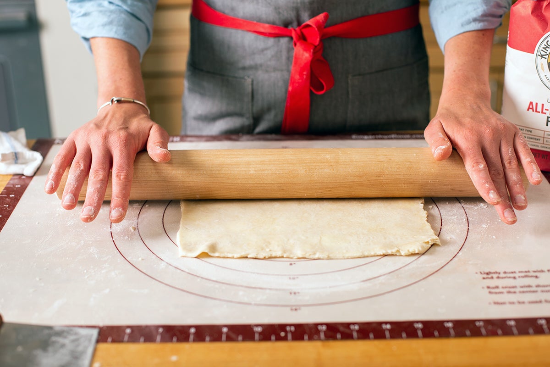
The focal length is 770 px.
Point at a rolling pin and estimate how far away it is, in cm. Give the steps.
Location: (294, 174)
Endpoints: (63, 178), (466, 174)
Apparent span = sqrt((466 - 63)^2 + (178 - 174)^2) = 403 px
Real span ≈ 41.1 cm
Distance from the camera = focal length * real span / apparent span = 770 * 41.1 / 403 = 78.5 cm
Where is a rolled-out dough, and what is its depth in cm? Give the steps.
Location: (305, 227)
Endpoints: (179, 229), (432, 229)
Apparent span = 432 - 179 = 253 px
Real span ≈ 24.6 cm
Distance from the camera = focal length * real span / apparent span = 770 * 24.6 / 253 = 74.9 cm
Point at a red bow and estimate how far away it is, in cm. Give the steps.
Location: (306, 74)
Endpoints: (295, 132), (318, 14)
Apparent span = sqrt((318 - 295)^2 + (132 - 14)^2) = 120 px
Real span ≈ 14.6 cm
Distance from the camera = focal length * real span / apparent span = 770 * 14.6 / 120 = 93.7 cm
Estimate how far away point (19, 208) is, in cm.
80.5
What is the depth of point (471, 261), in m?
0.70
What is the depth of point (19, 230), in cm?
76.5
